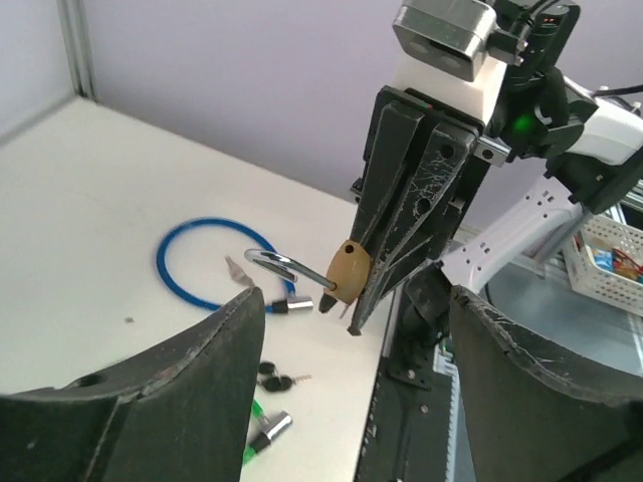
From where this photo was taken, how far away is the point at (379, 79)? 759 millimeters.
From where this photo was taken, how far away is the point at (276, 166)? 949 millimeters.
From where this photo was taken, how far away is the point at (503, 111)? 309 millimeters.
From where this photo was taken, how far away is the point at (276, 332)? 652 millimeters.
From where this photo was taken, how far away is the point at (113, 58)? 882 millimeters.
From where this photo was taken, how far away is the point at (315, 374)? 622 millimeters.
